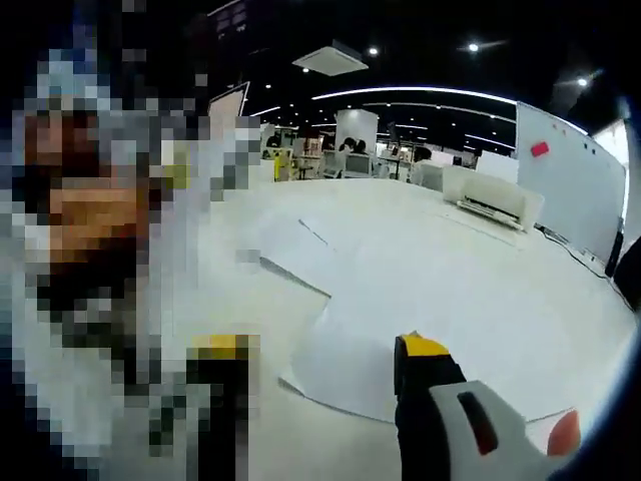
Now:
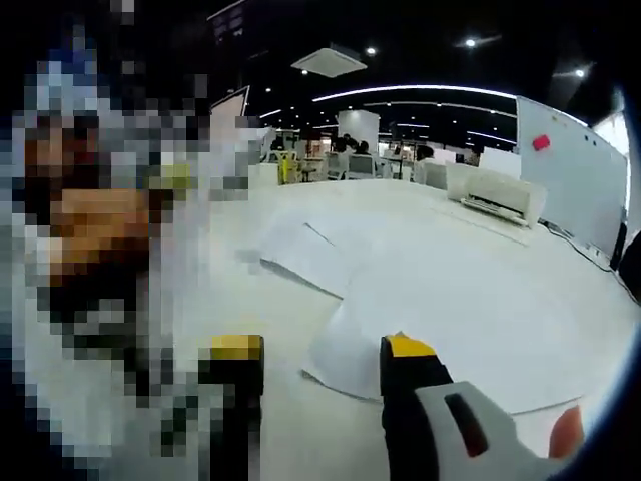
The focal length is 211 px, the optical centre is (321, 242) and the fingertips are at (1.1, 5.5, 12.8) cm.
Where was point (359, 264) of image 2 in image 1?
[350, 263]
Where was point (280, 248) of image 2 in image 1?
[274, 244]
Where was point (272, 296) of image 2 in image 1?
[263, 292]
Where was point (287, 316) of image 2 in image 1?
[276, 313]
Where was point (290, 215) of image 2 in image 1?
[285, 212]
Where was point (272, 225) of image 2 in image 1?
[267, 222]
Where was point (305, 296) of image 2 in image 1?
[295, 293]
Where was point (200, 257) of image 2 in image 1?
[195, 248]
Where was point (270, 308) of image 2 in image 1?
[260, 304]
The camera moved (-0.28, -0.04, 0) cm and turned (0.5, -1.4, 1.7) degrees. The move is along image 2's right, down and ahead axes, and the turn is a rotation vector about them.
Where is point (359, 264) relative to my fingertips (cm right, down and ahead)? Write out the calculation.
Same point in image 1: (350, 263)
Lens distortion: small
Corrected for the turn = (350, 263) rotated by (-0.5, 1.4, -1.7) degrees = (356, 264)
Shift in x = 356 - 359 = -3 px, too small to triangulate
Depth ≈ 22.1 cm
Right of the camera = (x - centre x) · depth / focal length = (359 - 321) · 22.1 / 211 = 4.0 cm
Down from the camera = (y - centre y) · depth / focal length = (264 - 242) · 22.1 / 211 = 2.3 cm
Offset = (right, down, depth) - fingertips = (4.0, 2.3, 22.1) - (1.1, 5.5, 12.8) = (2.9, -3.2, 9.3) cm
Is that point where the fingertips would close? no
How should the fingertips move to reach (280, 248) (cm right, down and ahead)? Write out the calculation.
Same point in image 1: (274, 244)
Lens distortion: small
Corrected for the turn = (274, 244) rotated by (-0.5, 1.4, -1.7) degrees = (279, 247)
Shift in x = 279 - 280 = -1 px, too small to triangulate
Depth ≈ 24.7 cm
Right of the camera = (x - centre x) · depth / focal length = (280 - 321) · 24.7 / 211 = -4.8 cm
Down from the camera = (y - centre y) · depth / focal length = (248 - 242) · 24.7 / 211 = 0.7 cm
Offset = (right, down, depth) - fingertips = (-4.8, 0.7, 24.7) - (1.1, 5.5, 12.8) = (-5.9, -4.8, 11.9) cm
Is that point where the fingertips would close? no
